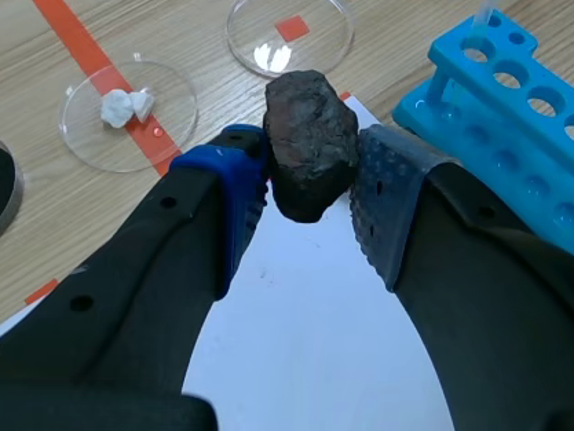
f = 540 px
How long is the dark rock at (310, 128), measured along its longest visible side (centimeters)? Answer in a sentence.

My estimate is 3.9 centimetres.

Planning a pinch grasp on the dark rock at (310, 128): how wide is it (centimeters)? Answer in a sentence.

I'd say 2.3 centimetres.

